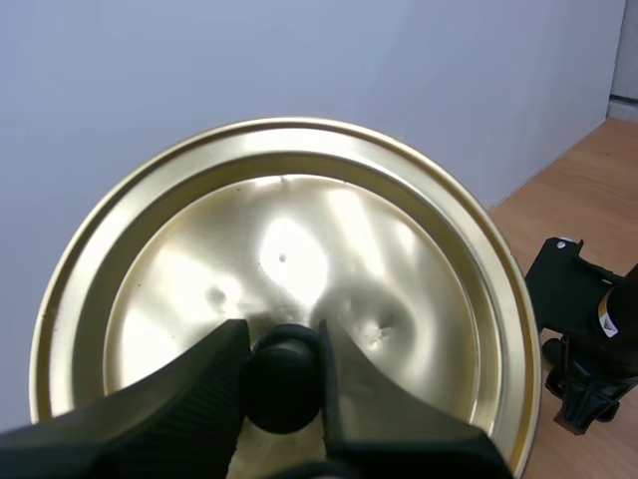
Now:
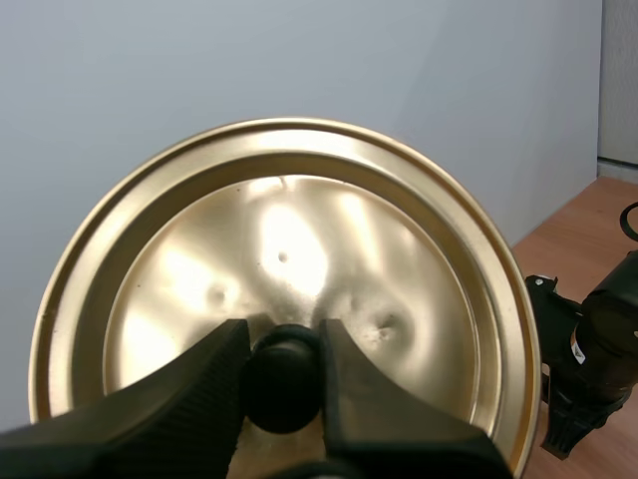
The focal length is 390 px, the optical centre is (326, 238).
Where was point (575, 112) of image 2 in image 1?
[593, 42]
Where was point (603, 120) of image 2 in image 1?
[621, 52]
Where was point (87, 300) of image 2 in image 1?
moved
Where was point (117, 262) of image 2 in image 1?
moved
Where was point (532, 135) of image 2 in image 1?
[544, 68]
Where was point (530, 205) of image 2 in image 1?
[535, 148]
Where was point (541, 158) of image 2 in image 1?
[551, 95]
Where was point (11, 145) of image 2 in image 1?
out of view
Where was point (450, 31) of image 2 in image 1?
out of view
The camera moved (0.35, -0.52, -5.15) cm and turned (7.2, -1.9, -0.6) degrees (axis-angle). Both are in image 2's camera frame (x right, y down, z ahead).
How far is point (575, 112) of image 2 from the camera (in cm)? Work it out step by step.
In image 1: (593, 42)
Lens distortion: small
With the camera's turn undone = (593, 42) rotated by (-7.2, 1.9, 0.6) degrees = (599, 99)
Disparity in x = 599 - 575 = 24 px
Pixels from centre = 599 - 326 = 273 px
Depth = (focal length × move right - pixels from centre × move ahead) / disparity = (390 × 0.35 - 273 × (-5.15)) / 24 = (136.5 - (-1405.95)) / 24 = 1542.45 / 24 = 64.3 cm
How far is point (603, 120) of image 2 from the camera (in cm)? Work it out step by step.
In image 1: (621, 52)
Lens distortion: small
With the camera's turn undone = (621, 52) rotated by (-7.2, 1.9, 0.6) degrees = (628, 108)
Disparity in x = 628 - 603 = 25 px
Pixels from centre = 628 - 326 = 302 px
Depth = (focal length × move right - pixels from centre × move ahead) / disparity = (390 × 0.35 - 302 × (-5.15)) / 25 = (136.5 - (-1555.3)) / 25 = 1691.8 / 25 = 67.7 cm
